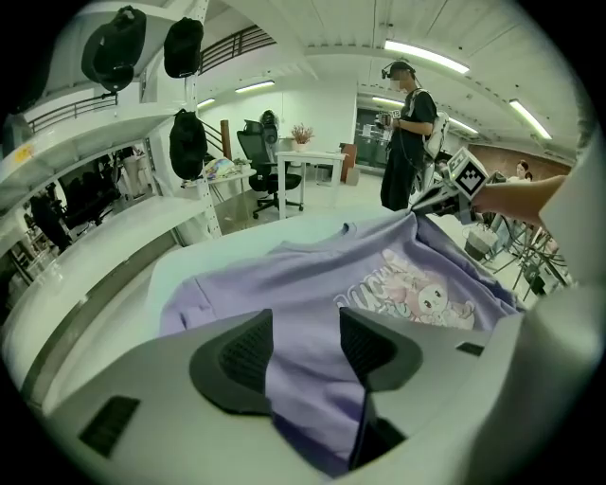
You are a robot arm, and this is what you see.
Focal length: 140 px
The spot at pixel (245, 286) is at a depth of 188 mm.
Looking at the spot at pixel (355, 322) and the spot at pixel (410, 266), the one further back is the spot at pixel (410, 266).
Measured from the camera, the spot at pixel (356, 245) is 256 mm away.
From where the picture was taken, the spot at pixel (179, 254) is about 224 mm away.
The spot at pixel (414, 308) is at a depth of 159 mm.
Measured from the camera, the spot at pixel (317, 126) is 3158 mm away.
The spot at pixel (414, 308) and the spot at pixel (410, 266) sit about 93 mm from each other.
